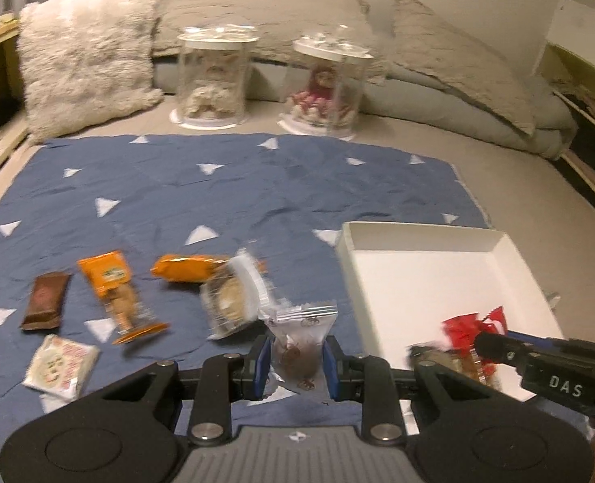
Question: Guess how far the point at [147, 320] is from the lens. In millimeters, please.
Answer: 278mm

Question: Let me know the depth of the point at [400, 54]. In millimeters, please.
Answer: 838mm

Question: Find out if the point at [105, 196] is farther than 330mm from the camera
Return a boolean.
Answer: true

